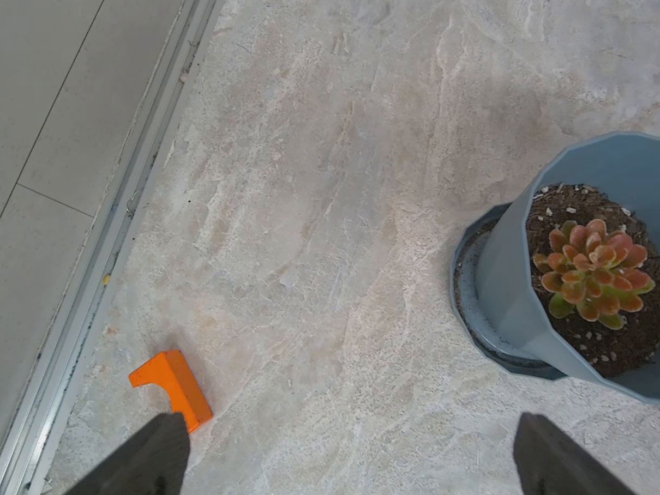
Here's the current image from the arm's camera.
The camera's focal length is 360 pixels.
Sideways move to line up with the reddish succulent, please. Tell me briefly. Approximately 14.9 centimetres to the right.
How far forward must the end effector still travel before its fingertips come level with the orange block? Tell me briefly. Approx. 12.6 centimetres.
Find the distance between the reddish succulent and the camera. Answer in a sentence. That's 22.4 centimetres.
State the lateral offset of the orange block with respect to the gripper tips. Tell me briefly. For the orange block: 12.7 centimetres to the left.
